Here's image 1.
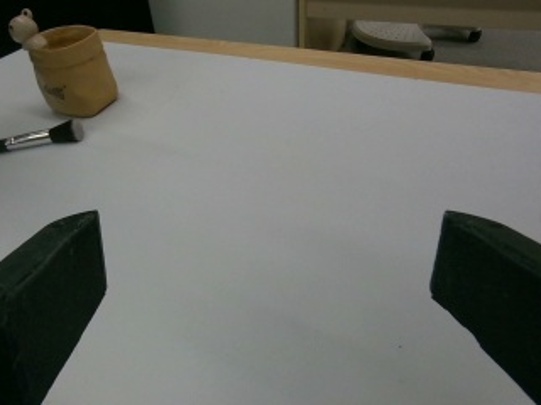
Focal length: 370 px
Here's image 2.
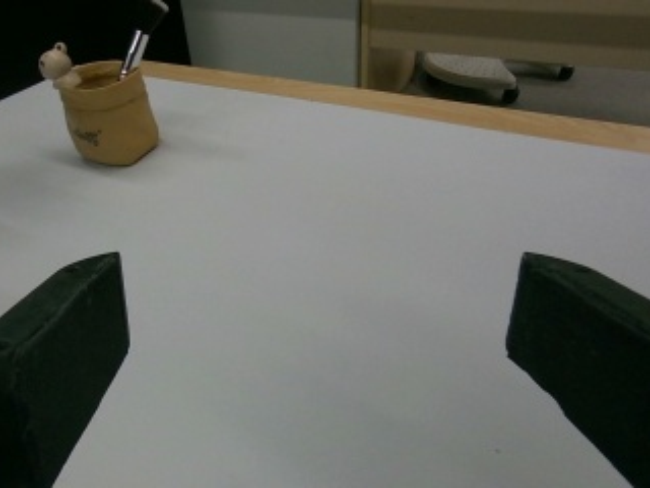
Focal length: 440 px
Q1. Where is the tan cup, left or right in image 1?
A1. Left.

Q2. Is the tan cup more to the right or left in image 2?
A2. Left.

